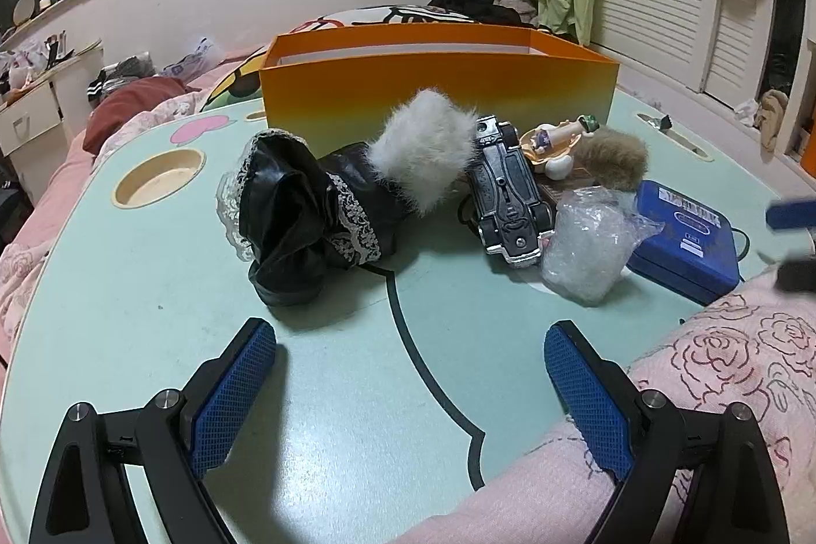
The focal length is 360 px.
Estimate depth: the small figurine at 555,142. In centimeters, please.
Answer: 16.0 cm
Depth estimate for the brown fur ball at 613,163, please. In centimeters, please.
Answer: 18.1 cm
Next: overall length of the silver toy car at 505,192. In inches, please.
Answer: 2.4 in
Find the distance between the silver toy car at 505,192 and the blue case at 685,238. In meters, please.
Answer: 0.093 m
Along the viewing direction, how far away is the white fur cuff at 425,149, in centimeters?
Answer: 13.6 cm
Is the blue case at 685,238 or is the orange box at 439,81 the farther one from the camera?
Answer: the orange box
